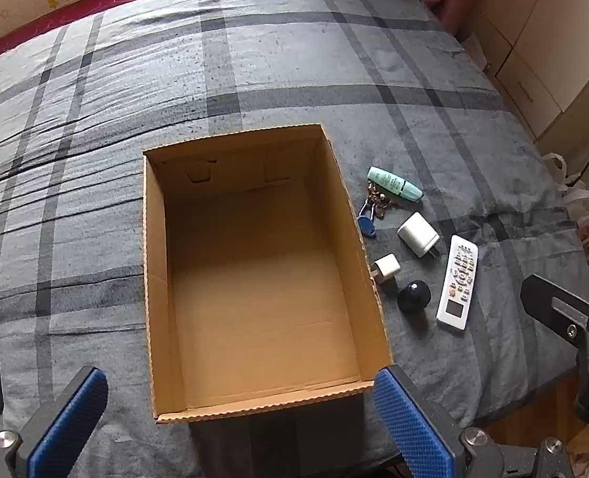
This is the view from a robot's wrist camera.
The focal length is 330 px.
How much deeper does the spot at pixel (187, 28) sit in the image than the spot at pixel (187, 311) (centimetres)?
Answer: 24.6
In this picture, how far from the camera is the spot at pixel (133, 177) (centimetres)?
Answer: 45.8
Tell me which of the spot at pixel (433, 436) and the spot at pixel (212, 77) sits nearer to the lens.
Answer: spot at pixel (433, 436)
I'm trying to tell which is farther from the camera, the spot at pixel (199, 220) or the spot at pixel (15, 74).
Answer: spot at pixel (15, 74)
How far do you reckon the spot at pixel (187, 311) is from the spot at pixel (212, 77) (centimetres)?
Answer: 44.2
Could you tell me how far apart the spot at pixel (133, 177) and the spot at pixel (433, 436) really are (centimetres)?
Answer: 50.5
